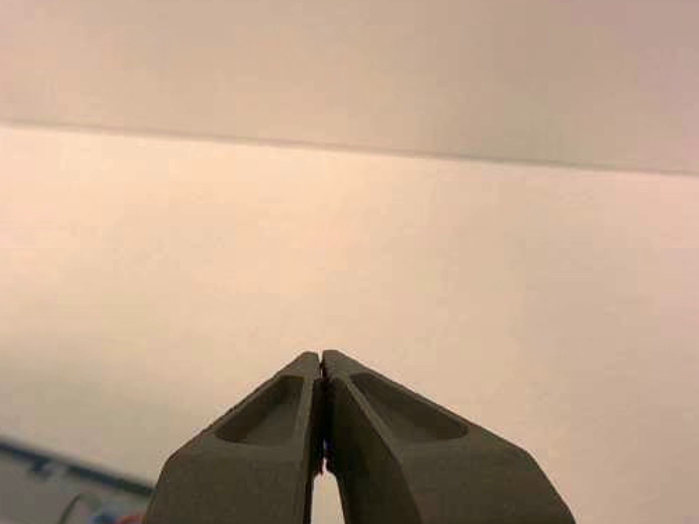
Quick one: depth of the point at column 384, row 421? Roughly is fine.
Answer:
Approximately 10 cm.
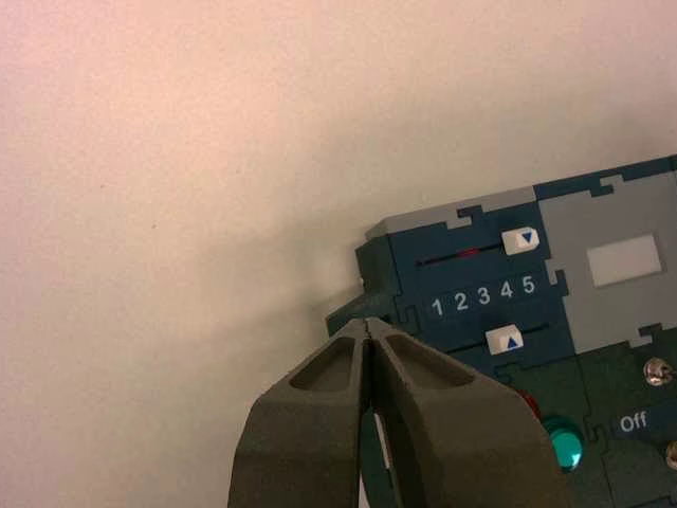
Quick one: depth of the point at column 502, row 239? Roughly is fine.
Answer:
Approximately 28 cm.
